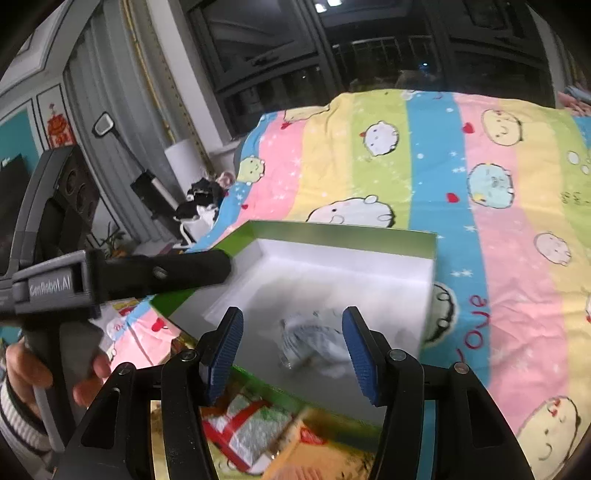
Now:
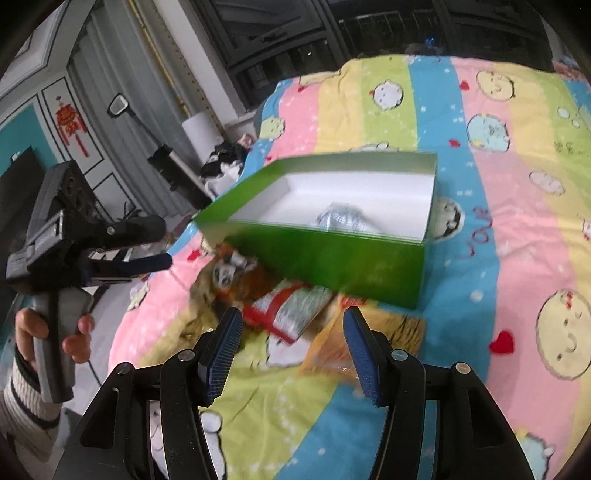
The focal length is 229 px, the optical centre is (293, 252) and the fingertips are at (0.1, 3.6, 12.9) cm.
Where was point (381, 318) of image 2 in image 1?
[340, 460]
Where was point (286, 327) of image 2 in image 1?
[241, 453]
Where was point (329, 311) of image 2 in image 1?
[288, 433]
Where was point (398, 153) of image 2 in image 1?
[392, 229]
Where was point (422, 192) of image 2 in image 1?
[417, 277]
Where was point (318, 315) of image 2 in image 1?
[276, 442]
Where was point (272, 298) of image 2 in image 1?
[228, 420]
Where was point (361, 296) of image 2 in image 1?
[321, 435]
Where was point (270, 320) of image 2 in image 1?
[226, 440]
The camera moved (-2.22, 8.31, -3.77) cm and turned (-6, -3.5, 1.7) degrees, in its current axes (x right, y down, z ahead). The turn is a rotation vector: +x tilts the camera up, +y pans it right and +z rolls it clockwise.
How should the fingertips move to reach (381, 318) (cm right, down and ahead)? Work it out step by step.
In image 1: (340, 460)
Lens distortion: too large to triangulate
Estimated depth: about 15.9 cm
Right of the camera: about 6.7 cm
Down from the camera: about 5.0 cm
Offset = (right, down, depth) - fingertips = (6.7, 5.0, 15.9) - (0.1, 3.6, 12.9) = (6.6, 1.4, 3.0) cm
Would closing now pinch that exact spot? no
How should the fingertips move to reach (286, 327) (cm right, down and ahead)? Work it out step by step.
In image 1: (241, 453)
Lens distortion: too large to triangulate
Estimated depth: about 17.6 cm
Right of the camera: about -0.5 cm
Down from the camera: about 6.0 cm
Offset = (right, down, depth) - fingertips = (-0.5, 6.0, 17.6) - (0.1, 3.6, 12.9) = (-0.6, 2.4, 4.7) cm
Would closing now pinch that exact spot? no
